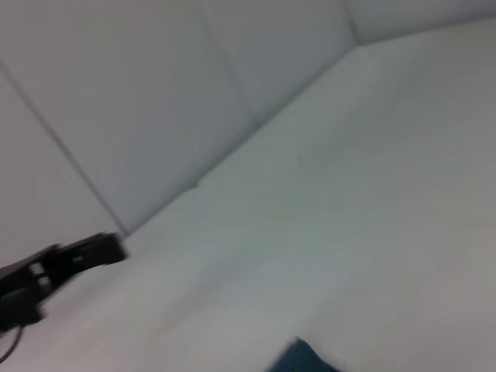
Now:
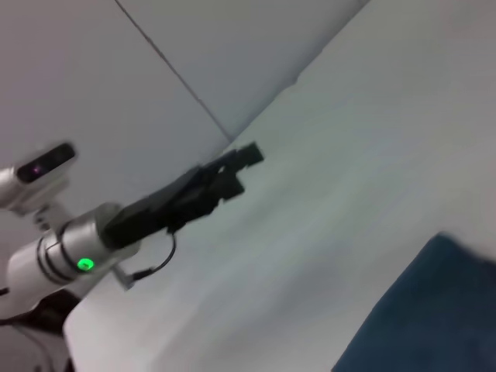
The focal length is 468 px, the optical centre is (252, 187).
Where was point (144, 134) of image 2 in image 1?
[31, 221]
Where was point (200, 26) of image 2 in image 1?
[107, 125]
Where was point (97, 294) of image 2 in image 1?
out of view
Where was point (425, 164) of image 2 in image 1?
[296, 270]
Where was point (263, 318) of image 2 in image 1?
out of view
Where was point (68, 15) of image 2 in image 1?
out of view
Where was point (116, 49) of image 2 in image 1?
[15, 135]
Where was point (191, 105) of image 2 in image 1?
[87, 197]
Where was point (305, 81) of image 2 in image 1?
[204, 186]
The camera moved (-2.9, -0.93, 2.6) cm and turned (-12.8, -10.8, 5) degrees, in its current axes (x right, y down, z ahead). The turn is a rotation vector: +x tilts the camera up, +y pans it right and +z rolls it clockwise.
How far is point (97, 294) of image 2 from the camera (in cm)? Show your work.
Same point in image 1: out of view, so can't triangulate
Depth ~ 77.4 cm
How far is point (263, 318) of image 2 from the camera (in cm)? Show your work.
Same point in image 1: out of view, so can't triangulate
Depth ~ 49.5 cm
